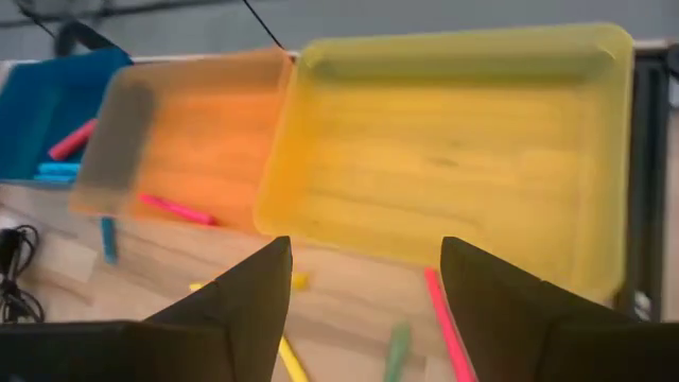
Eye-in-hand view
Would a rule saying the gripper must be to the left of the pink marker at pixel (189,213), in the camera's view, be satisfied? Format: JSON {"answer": "no"}
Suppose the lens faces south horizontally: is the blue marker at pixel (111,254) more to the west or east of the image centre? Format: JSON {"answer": "east"}
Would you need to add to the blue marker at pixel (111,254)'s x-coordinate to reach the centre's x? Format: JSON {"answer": "yes"}
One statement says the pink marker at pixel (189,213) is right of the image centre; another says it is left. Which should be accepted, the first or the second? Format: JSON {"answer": "the second"}
